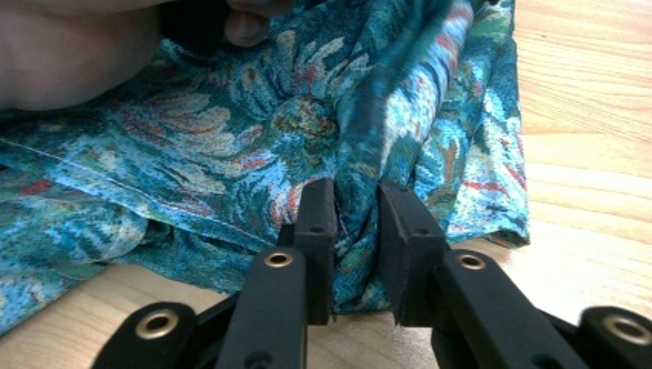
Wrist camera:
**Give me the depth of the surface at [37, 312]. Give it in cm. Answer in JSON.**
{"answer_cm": 10.6}

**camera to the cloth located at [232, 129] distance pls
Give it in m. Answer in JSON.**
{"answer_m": 0.126}

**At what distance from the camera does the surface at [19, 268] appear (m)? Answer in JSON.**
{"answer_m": 0.102}

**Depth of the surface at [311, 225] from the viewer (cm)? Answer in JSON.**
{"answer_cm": 7.4}

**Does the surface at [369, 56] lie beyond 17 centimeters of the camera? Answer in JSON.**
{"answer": false}

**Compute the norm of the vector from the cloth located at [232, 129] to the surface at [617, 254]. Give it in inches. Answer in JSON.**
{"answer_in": 5.7}

